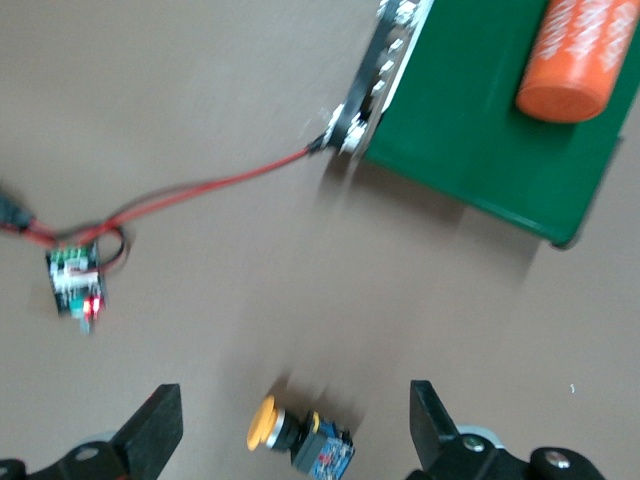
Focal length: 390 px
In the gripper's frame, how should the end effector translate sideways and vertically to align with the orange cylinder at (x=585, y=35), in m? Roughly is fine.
0.16 to the right, then 0.18 up
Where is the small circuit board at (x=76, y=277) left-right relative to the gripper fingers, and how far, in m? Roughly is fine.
0.18 to the left
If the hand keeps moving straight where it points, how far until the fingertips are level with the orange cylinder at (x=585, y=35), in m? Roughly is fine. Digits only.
0.07
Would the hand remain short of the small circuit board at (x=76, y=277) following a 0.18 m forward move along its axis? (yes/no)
No.
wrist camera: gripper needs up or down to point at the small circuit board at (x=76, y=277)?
up
